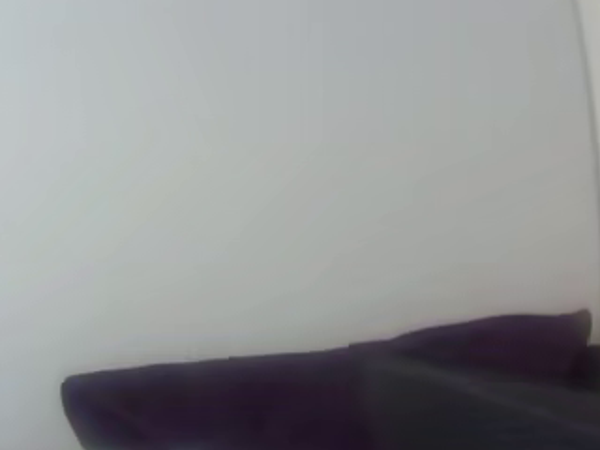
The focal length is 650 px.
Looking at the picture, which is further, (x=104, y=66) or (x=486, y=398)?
(x=104, y=66)

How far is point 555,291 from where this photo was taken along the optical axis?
801 mm

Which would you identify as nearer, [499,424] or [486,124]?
[499,424]

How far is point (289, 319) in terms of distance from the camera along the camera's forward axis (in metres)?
0.743

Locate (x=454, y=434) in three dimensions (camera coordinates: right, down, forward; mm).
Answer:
(22, 28, 82)

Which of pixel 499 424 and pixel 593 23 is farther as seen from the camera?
pixel 593 23

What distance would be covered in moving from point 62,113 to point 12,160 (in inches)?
3.16

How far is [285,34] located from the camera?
0.716m

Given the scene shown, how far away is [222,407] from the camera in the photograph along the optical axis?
368mm

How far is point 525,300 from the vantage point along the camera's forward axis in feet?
2.602

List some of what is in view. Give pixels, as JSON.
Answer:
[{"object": "black t-shirt", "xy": [265, 422]}]

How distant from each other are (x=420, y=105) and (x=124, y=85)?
1.131 ft

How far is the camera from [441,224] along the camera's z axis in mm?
763

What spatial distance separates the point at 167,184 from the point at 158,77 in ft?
0.398

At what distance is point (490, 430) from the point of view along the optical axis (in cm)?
7.6

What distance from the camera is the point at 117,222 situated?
70.2 cm

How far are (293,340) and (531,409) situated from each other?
2.250ft

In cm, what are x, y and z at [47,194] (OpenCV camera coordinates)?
(-28.3, -3.5, 68.7)
